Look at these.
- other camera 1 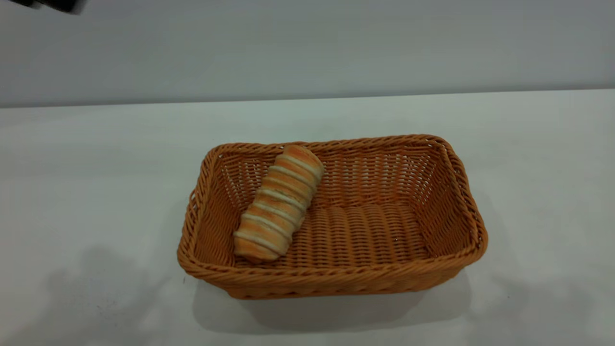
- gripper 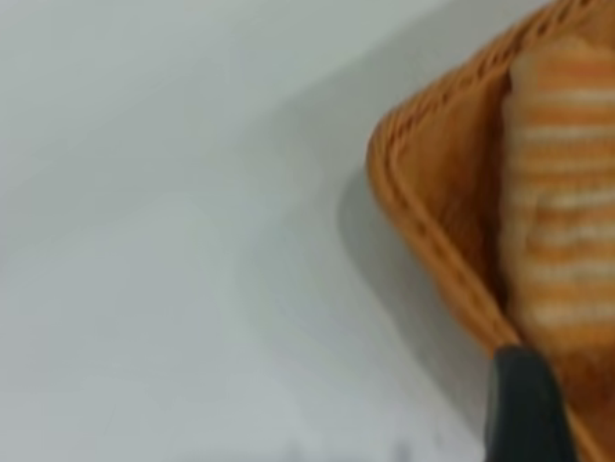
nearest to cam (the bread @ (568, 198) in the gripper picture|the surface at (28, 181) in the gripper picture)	The bread @ (568, 198) in the gripper picture
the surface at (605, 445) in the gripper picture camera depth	38 cm
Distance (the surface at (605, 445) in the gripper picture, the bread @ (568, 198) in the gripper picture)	11 cm
